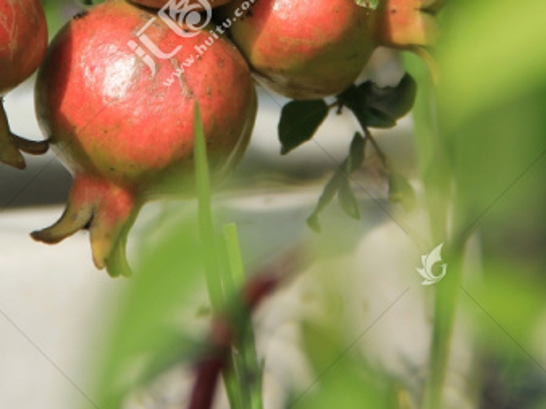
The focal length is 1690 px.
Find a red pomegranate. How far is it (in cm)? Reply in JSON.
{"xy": [136, 117], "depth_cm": 56.2}
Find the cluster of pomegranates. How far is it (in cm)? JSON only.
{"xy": [130, 36], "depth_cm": 57.2}
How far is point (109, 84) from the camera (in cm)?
56.6
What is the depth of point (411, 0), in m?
0.590
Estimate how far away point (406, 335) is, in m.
0.764
